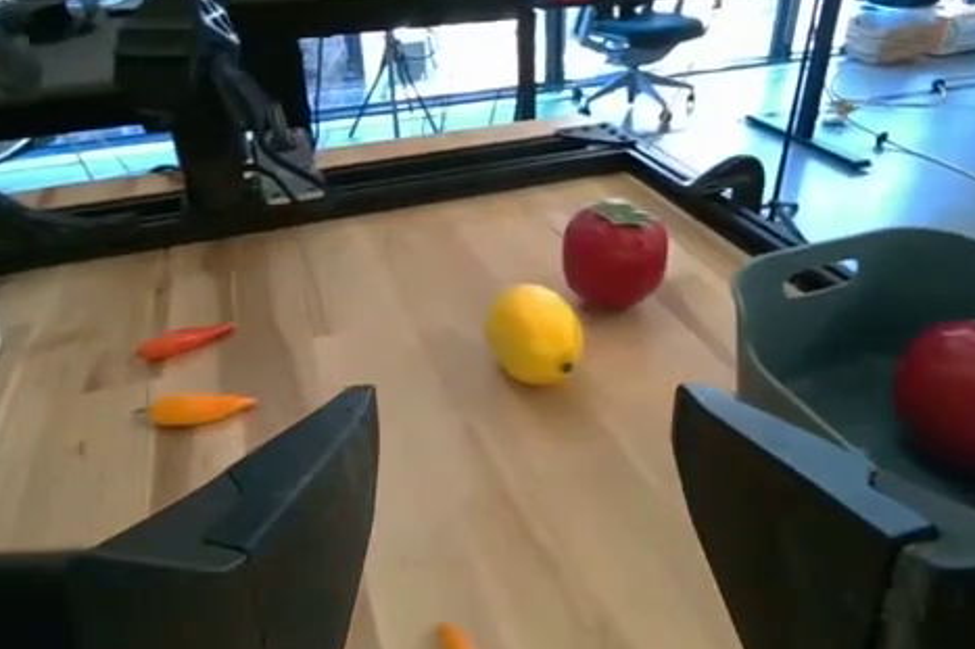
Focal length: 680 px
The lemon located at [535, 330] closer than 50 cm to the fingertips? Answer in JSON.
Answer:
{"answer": true}
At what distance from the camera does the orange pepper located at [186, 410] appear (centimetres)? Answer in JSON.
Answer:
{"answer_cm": 35.5}
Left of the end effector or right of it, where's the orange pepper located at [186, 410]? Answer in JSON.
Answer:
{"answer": "left"}
